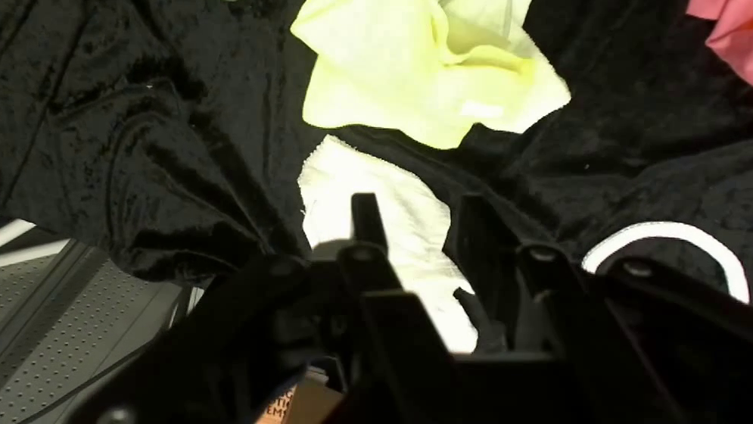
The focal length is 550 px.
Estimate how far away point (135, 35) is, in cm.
54.6
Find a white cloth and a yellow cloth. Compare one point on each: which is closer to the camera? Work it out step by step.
White cloth: pixel (342, 173), depth ≈ 52.8 cm
Yellow cloth: pixel (433, 67), depth ≈ 42.2 cm
Comparison: 42.2 < 52.8
Answer: yellow cloth
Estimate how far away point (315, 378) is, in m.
1.094
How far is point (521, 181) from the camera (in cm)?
52.6
